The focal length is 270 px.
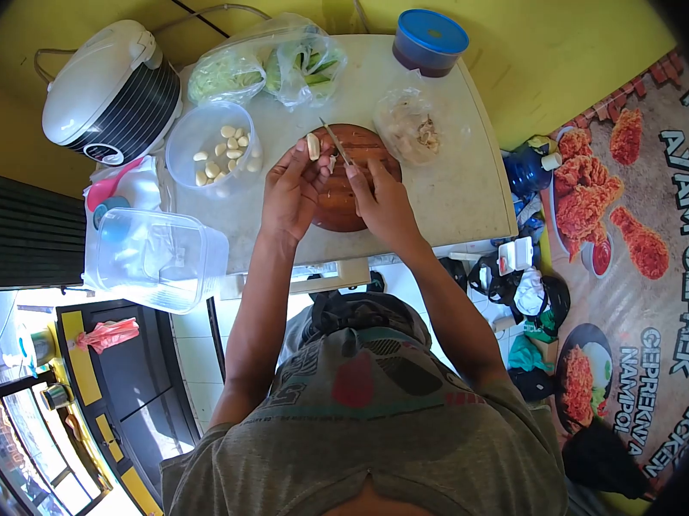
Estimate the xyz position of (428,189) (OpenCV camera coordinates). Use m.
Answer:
(0.151, -0.122, 0.448)

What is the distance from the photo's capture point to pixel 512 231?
45.7cm

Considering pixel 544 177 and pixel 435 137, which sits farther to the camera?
pixel 544 177

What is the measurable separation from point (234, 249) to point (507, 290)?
1354 mm

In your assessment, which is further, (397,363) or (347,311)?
(347,311)

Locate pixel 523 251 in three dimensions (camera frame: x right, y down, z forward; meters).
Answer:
(1.033, -0.035, 1.267)

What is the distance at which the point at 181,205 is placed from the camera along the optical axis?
41.4 centimetres

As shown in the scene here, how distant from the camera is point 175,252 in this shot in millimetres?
414

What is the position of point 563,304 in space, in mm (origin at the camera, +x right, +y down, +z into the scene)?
(1249, 268, 1100)

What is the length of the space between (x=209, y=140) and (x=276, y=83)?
0.17 m

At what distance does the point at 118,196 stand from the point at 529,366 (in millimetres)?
1957

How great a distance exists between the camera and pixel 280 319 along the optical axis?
350 millimetres

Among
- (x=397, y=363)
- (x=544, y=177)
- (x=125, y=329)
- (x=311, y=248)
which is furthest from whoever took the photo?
(x=544, y=177)

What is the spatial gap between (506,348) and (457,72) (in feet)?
5.25

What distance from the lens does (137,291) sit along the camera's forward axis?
0.44 m

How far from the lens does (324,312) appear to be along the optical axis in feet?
1.51

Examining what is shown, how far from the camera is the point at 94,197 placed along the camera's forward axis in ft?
1.24

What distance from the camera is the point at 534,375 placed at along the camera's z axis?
46.59 inches

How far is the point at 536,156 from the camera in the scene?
3.521ft

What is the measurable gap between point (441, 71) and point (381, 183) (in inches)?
14.06

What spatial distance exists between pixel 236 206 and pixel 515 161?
4.774 ft

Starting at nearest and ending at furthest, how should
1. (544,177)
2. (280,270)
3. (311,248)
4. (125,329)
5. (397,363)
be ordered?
1. (397,363)
2. (280,270)
3. (311,248)
4. (125,329)
5. (544,177)
